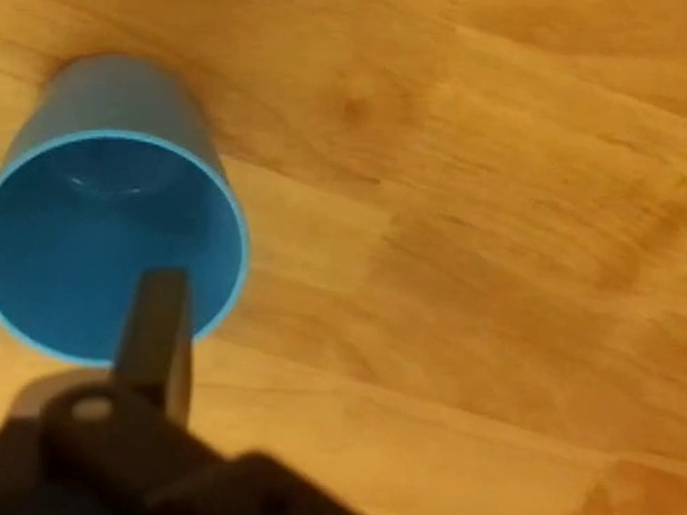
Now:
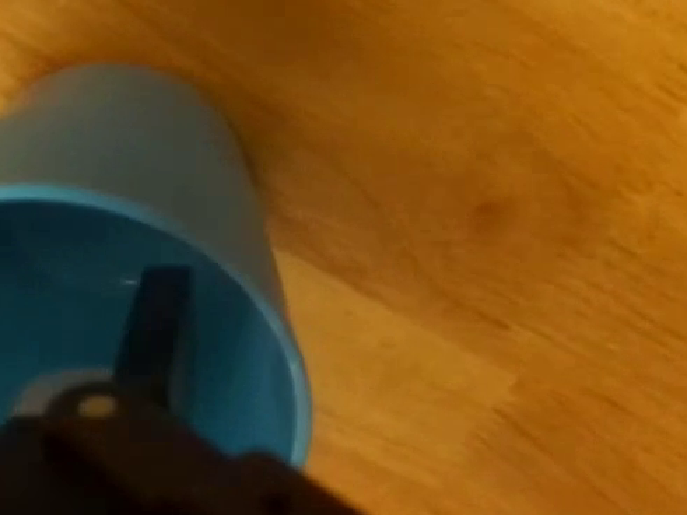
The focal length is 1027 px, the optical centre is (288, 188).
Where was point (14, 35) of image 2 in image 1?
[37, 49]
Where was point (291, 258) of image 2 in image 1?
[233, 159]
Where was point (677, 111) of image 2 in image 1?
[454, 28]
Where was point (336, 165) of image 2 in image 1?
[250, 96]
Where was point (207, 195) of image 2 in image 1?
[172, 122]
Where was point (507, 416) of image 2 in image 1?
[391, 240]
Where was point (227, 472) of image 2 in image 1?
on the gripper
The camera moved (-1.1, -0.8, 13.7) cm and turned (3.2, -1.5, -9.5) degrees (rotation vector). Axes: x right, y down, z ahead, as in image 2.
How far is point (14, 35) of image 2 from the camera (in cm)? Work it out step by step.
Same point in image 1: (37, 49)
Lens distortion: small
With the camera's turn undone = (37, 49) rotated by (-3.2, 1.5, 9.5) degrees = (88, 71)
Disparity in x = 88 - 14 = 74 px
Pixels from centre = 88 - 288 = -200 px
Depth = (focal length × move right - pixels from centre × move ahead) / disparity = (1027 × (-1.1) - (-200) × 13.7) / 74 = (-1129.7 - (-2740)) / 74 = 1610.3 / 74 = 21.8 cm
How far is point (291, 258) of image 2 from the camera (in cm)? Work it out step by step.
Same point in image 1: (233, 159)
Lens distortion: small
With the camera's turn undone = (233, 159) rotated by (-3.2, 1.5, 9.5) degrees = (261, 210)
Disparity in y = 210 - 258 = -48 px
Pixels from centre = 210 - 188 = 22 px
Depth = (focal length × move down - pixels from centre × move ahead) / disparity = (1027 × (-0.8) - 22 × 13.7) / (-48) = (-821.6 - 301.4) / (-48) = -1123 / (-48) = 23.4 cm
